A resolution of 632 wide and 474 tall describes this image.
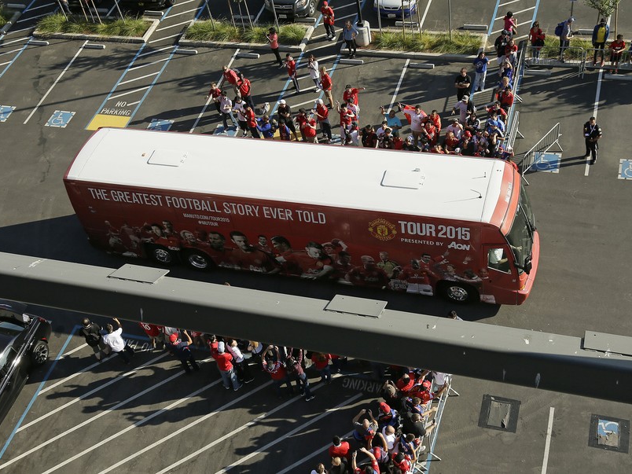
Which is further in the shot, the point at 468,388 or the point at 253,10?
the point at 253,10

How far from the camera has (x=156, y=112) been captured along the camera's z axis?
28.1m

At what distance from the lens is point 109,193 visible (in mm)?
20129

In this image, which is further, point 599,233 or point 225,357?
point 599,233

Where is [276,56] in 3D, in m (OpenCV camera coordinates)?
(-1.65, -7.50, 29.25)

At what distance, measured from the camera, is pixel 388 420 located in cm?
1595

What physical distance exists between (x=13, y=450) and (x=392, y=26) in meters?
22.0

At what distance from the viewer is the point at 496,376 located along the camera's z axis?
155 inches

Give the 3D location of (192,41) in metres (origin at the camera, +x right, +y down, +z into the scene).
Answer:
(-5.50, -8.70, 31.24)

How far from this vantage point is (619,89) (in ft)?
84.5

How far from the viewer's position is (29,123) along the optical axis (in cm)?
2861

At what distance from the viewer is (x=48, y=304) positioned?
15.4 ft

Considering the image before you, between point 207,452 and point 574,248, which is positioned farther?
point 574,248

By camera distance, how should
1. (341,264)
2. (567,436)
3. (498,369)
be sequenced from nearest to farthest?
(498,369) → (567,436) → (341,264)

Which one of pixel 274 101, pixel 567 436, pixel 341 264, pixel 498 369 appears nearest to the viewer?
pixel 498 369

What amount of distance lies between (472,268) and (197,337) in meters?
7.78

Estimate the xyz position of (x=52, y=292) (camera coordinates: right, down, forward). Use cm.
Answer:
(-172, 36, 459)

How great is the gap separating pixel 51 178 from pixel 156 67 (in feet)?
24.4

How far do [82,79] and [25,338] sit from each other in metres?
14.9

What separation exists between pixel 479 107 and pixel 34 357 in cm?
1733

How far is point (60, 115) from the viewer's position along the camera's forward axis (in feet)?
94.4

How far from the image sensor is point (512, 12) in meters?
29.9

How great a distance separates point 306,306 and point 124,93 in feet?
89.4
